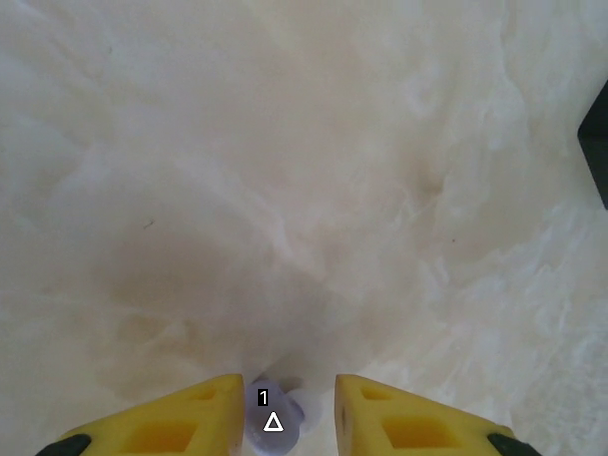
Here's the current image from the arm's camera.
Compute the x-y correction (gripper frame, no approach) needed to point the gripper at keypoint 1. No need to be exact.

Adjust 5 mm left and 15 mm down.

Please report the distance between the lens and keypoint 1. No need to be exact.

It's 104 mm away.

